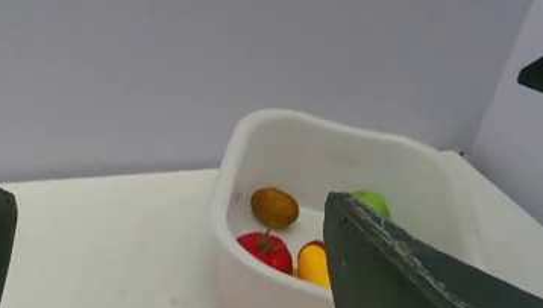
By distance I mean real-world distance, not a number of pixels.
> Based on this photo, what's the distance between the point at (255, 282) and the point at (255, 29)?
403 mm
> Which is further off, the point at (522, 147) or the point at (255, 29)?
the point at (522, 147)
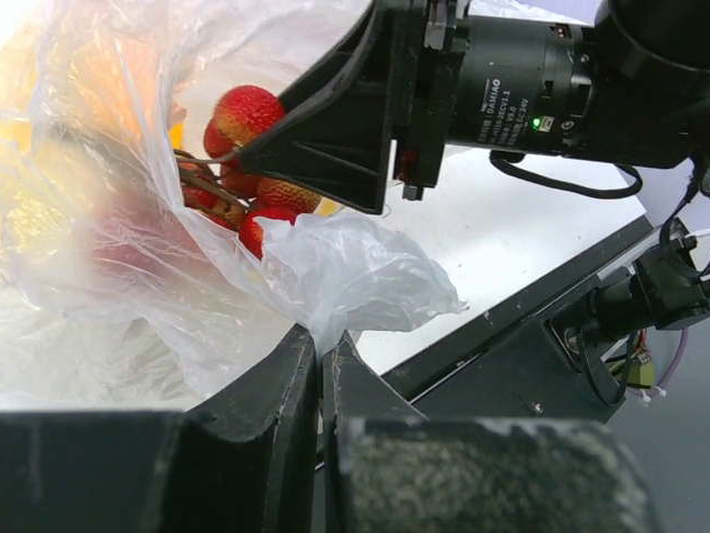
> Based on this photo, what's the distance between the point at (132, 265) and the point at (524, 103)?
260 mm
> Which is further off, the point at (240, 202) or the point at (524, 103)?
the point at (240, 202)
